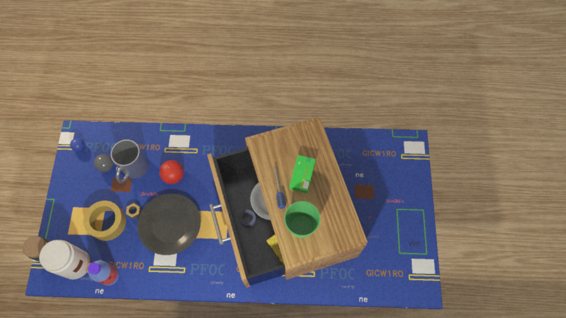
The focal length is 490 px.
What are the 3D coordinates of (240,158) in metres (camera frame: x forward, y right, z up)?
(1.459, -0.126, 0.001)

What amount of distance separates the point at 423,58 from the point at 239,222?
147.7cm

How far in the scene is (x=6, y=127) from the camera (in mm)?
2337

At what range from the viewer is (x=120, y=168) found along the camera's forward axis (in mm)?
1446

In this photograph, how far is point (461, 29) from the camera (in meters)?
2.537

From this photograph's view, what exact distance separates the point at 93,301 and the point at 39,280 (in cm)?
67.0

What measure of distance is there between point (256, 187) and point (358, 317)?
2.825ft

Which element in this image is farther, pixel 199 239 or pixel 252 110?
pixel 252 110

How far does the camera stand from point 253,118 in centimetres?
235.1

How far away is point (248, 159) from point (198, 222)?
23.8 centimetres

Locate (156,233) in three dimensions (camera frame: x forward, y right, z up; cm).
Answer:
(146.3, -37.6, -22.2)

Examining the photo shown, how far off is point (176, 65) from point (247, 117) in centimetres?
46.4

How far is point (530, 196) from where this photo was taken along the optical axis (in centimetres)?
219.9

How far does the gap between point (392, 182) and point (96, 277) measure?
89.8 cm

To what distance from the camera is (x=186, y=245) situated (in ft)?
4.707

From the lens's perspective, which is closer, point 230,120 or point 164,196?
point 164,196

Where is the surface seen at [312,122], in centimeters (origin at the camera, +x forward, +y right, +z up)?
(140.8, 8.4, 10.4)

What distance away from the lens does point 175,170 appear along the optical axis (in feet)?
4.843

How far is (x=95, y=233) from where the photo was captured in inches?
55.88

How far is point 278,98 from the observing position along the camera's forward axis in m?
2.390

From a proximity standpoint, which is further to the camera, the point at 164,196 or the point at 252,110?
the point at 252,110
